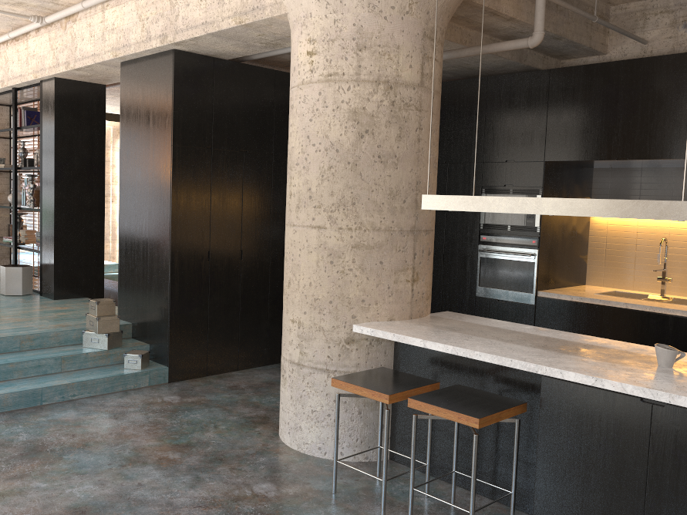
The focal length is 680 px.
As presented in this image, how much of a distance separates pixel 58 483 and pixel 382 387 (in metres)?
2.01

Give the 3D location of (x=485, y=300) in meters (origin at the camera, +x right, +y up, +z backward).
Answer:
(1.43, -0.43, -6.90)

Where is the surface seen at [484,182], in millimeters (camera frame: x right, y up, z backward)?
(1413, 753, -6863)

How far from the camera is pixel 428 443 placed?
403cm

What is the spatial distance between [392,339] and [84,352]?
326 cm

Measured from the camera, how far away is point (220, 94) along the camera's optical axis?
253 inches

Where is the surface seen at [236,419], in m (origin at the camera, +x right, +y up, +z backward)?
(-0.84, -1.27, -5.35)

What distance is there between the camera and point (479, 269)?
694 centimetres

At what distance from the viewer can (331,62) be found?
4417 millimetres

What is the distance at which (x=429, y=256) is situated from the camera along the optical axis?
4778 mm

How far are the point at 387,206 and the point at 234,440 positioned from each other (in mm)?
2003

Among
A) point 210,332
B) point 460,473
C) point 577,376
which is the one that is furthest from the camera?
point 210,332

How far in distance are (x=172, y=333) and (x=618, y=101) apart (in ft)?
14.6

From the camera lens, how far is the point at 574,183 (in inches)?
270

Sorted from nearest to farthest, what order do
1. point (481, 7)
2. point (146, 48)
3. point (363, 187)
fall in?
1. point (363, 187)
2. point (481, 7)
3. point (146, 48)

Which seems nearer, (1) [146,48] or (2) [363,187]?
(2) [363,187]

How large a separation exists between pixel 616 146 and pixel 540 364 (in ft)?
10.4

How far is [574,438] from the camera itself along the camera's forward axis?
10.9 ft

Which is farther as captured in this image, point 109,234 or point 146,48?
point 109,234

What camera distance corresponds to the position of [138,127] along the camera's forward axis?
6525 mm

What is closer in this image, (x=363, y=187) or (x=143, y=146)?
(x=363, y=187)

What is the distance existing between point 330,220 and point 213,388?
248cm

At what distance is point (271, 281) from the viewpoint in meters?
7.03
